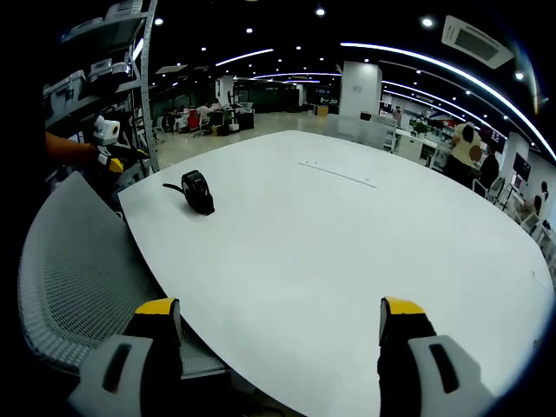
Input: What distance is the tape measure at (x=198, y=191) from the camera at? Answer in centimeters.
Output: 37 centimeters.
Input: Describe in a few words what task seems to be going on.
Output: Picking up a small black object
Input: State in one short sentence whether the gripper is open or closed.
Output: The gripper is open.
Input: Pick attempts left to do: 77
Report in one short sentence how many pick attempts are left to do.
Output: There are 77 pick attempts left to do.
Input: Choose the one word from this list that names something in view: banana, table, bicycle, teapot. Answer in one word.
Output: Table
